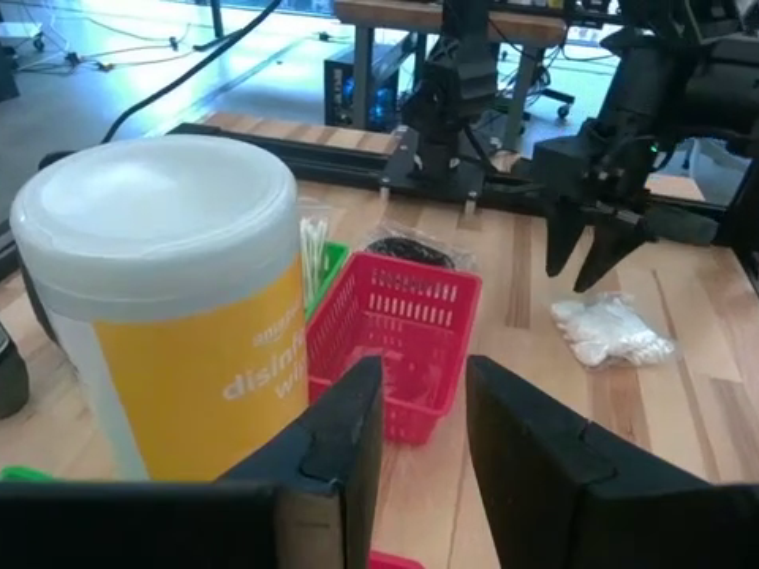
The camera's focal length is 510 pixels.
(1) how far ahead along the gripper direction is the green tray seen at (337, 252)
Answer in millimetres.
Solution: 345 millimetres.
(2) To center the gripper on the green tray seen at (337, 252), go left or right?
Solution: Left.
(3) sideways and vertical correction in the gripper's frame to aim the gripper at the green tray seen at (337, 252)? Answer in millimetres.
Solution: Left by 53 millimetres / down by 70 millimetres.
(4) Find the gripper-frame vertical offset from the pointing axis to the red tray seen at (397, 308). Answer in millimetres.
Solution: Down by 120 millimetres.
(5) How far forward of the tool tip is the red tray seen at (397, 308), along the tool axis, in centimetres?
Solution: 33.4 centimetres.
